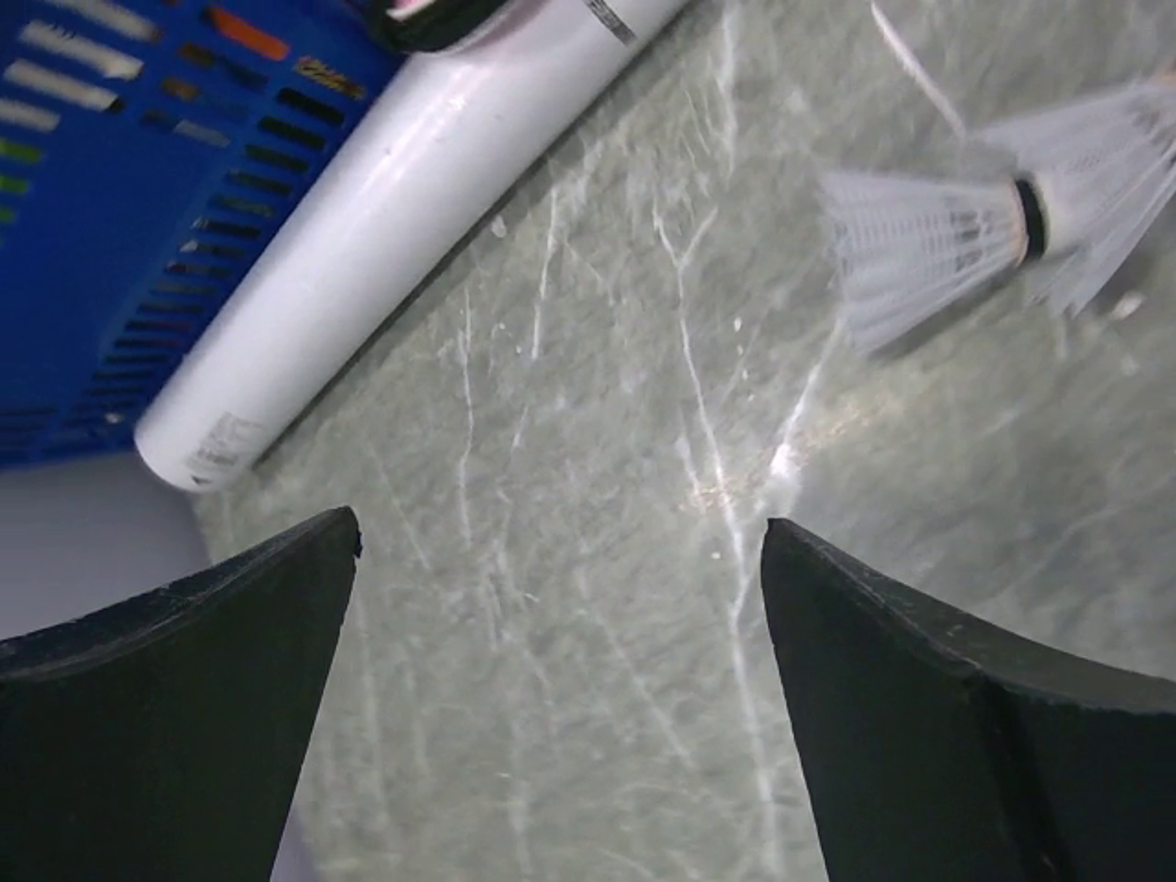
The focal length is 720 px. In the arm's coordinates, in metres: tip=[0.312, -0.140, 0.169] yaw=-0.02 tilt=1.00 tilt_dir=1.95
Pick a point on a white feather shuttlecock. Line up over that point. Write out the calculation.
White feather shuttlecock: pixel (915, 243)
Spot straight below the gripper: (782, 494)
Gap right in the picture ~ 0.054 m
Gap up in the picture ~ 0.081 m
Picture right, in the arm's axes = (cos(yaw), sin(yaw)) = (cos(-0.02), sin(-0.02)) = (1.000, -0.020)
Picture up, in the arm's axes = (-sin(yaw), cos(yaw)) = (0.020, 1.000)
Move = gap right * picture right + gap up * picture up = 0.054 * (1.000, -0.020) + 0.081 * (0.020, 1.000) = (0.056, 0.080) m
New position = tip + move = (0.312, -0.140) + (0.056, 0.080) = (0.368, -0.060) m
Length of the move = sqrt(0.056**2 + 0.080**2) = 0.098 m
Lined up already (within 0.02 m)? 0.098 >= 0.02, so no
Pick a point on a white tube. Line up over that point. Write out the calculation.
White tube: pixel (463, 120)
Spot straight below the gripper: (782, 494)
Gap right in the picture ~ -0.111 m
Gap up in the picture ~ 0.149 m
Picture right, in the arm's axes = (cos(yaw), sin(yaw)) = (cos(-0.02), sin(-0.02)) = (1.000, -0.020)
Picture up, in the arm's axes = (-sin(yaw), cos(yaw)) = (0.020, 1.000)
Move = gap right * picture right + gap up * picture up = -0.111 * (1.000, -0.020) + 0.149 * (0.020, 1.000) = (-0.108, 0.151) m
New position = tip + move = (0.312, -0.140) + (-0.108, 0.151) = (0.204, 0.011) m
Length of the move = sqrt((-0.108)**2 + 0.151**2) = 0.186 m
Lined up already (within 0.02 m)? 0.186 >= 0.02, so no
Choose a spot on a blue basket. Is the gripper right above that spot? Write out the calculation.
Blue basket: pixel (149, 184)
Spot straight below the gripper: (782, 494)
Gap right in the picture ~ -0.234 m
Gap up in the picture ~ 0.126 m
Picture right, in the arm's axes = (cos(yaw), sin(yaw)) = (cos(-0.02), sin(-0.02)) = (1.000, -0.020)
Picture up, in the arm's axes = (-sin(yaw), cos(yaw)) = (0.020, 1.000)
Move = gap right * picture right + gap up * picture up = -0.234 * (1.000, -0.020) + 0.126 * (0.020, 1.000) = (-0.231, 0.131) m
New position = tip + move = (0.312, -0.140) + (-0.231, 0.131) = (0.081, -0.009) m
Length of the move = sqrt((-0.231)**2 + 0.131**2) = 0.266 m
Lined up (within 0.02 m)? 0.266 >= 0.02, so no
